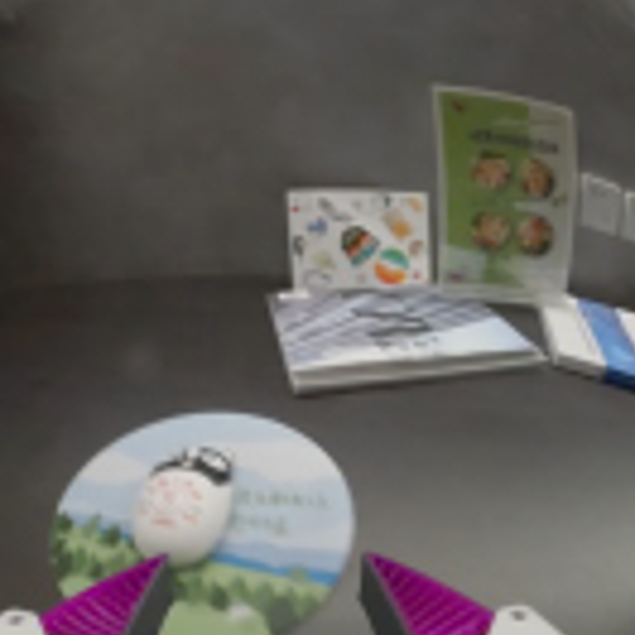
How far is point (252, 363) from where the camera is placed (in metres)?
0.456

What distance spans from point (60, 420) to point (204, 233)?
413 mm

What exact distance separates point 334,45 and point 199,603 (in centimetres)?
68.5

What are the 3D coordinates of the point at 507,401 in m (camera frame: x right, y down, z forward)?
(0.198, 0.077, 0.396)

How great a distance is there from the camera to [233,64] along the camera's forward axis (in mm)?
562

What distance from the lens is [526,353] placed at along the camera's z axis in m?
0.449

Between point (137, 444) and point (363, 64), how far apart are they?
59.2cm

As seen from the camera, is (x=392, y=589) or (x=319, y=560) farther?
(x=319, y=560)

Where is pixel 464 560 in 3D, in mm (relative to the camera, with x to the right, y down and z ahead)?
(103, 153, 232)

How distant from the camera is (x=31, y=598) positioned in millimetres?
179

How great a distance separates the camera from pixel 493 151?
20.22 inches

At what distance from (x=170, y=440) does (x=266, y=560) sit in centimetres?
14.9

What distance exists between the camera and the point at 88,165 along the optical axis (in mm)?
641

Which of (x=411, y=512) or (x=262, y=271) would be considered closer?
(x=411, y=512)

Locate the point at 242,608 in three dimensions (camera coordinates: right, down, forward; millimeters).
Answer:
(-39, 165, 197)

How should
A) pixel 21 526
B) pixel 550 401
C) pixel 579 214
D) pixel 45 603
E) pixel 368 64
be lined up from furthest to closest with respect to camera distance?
pixel 579 214, pixel 368 64, pixel 550 401, pixel 21 526, pixel 45 603

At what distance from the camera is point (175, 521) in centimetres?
21.8

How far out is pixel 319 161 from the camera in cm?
62.1

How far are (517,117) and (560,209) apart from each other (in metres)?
0.144

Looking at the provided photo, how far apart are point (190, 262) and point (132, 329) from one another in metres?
0.206

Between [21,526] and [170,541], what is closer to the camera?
[170,541]

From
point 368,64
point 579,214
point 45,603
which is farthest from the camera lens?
point 579,214

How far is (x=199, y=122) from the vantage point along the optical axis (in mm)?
605
